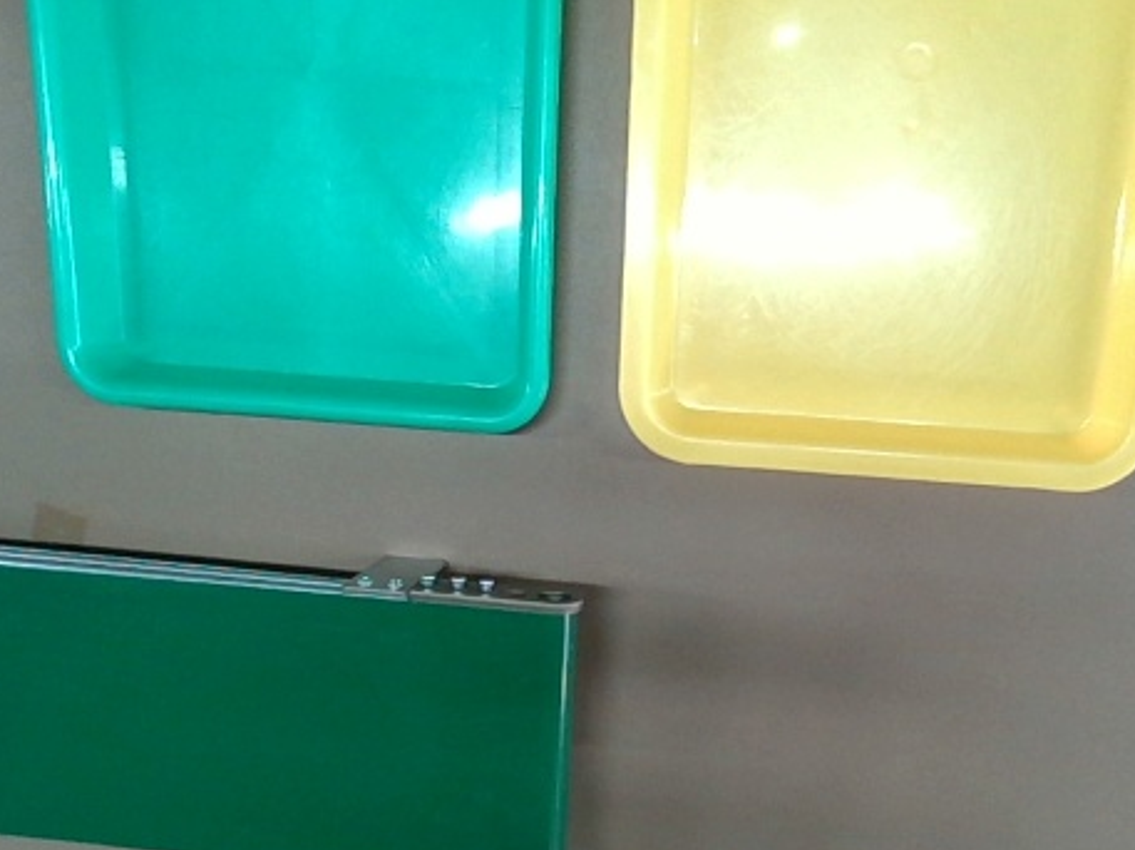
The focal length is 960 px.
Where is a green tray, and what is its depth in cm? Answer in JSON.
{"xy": [296, 150], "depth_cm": 48.0}
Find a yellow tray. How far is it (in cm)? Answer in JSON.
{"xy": [922, 170], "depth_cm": 46.7}
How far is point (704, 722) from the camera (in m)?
0.544
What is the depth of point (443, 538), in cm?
52.6
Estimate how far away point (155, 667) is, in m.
0.475
